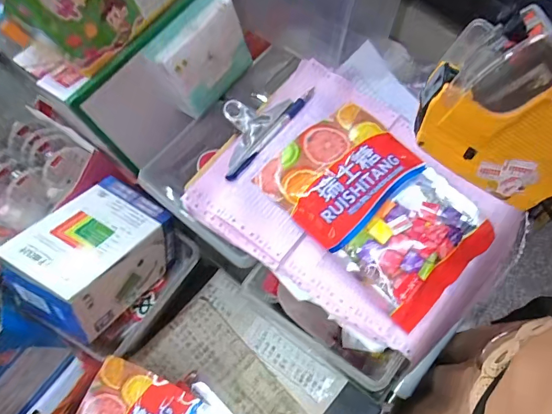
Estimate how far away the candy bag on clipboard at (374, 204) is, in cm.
44.5
